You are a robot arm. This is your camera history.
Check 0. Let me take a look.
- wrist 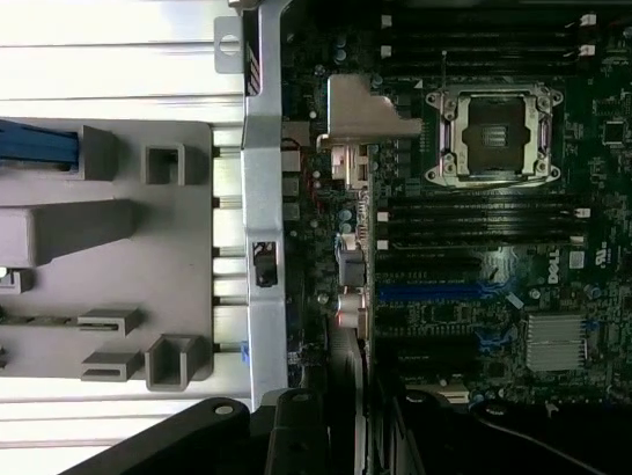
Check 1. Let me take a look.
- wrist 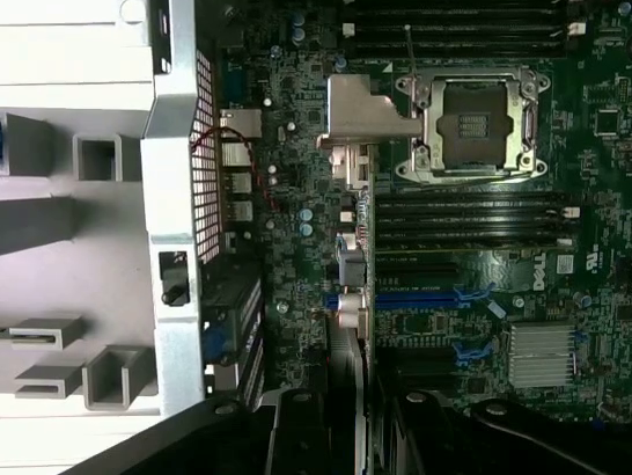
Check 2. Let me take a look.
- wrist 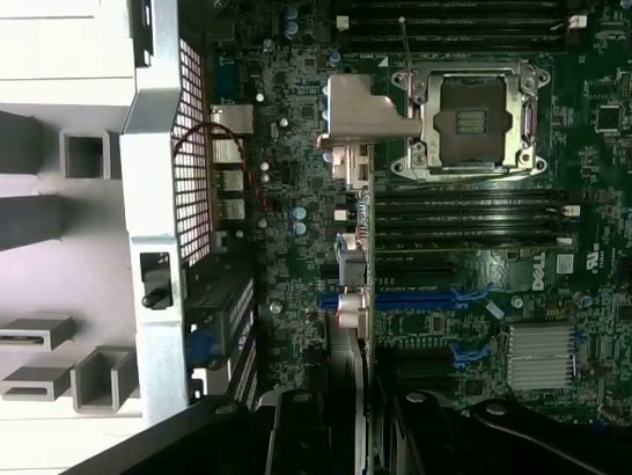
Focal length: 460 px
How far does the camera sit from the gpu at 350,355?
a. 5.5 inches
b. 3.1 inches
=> a
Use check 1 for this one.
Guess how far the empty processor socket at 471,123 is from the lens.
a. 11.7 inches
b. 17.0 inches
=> a
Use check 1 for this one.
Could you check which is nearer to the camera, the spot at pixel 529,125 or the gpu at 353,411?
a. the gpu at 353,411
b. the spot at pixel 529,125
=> a
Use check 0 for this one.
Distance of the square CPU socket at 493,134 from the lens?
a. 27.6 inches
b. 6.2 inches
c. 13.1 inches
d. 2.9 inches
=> c
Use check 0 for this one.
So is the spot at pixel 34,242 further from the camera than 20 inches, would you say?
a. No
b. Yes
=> a
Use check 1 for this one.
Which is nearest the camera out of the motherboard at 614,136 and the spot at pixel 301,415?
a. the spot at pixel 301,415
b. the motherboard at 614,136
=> a
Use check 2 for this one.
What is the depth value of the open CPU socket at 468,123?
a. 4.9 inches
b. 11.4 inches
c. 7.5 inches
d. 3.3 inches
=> b
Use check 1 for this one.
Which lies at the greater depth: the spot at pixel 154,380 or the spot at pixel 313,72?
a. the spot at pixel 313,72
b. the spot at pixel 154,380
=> b
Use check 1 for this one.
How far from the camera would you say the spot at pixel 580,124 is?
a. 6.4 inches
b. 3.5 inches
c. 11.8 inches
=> c
